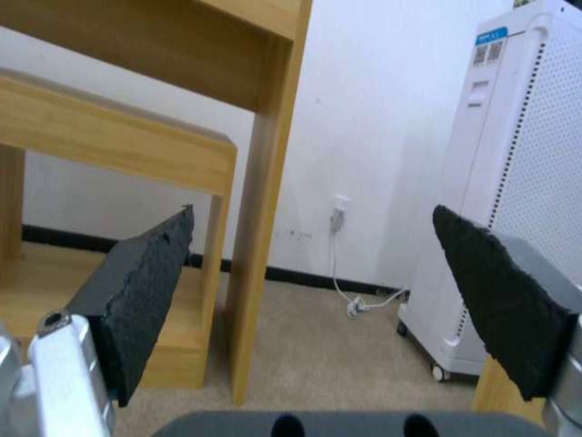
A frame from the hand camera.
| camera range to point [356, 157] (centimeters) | 152 |
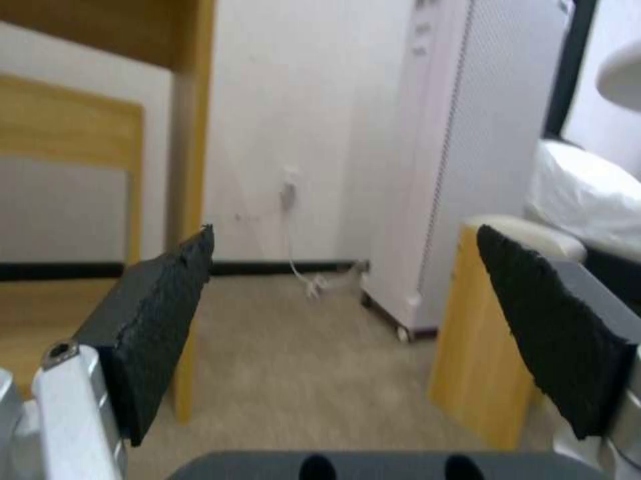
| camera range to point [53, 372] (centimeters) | 6 |
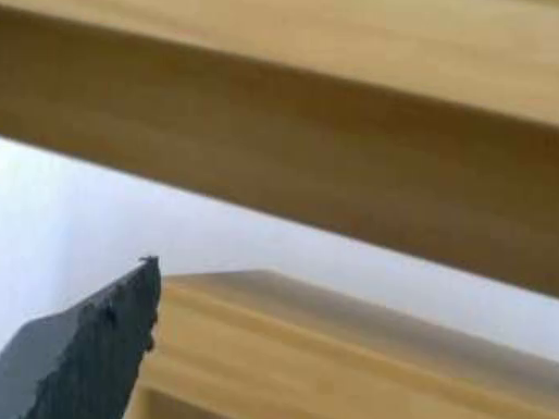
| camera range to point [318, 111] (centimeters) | 81 |
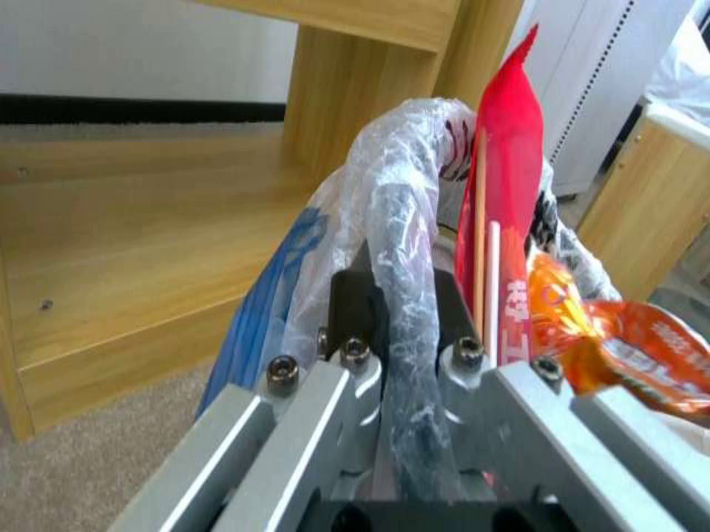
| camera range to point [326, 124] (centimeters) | 85 |
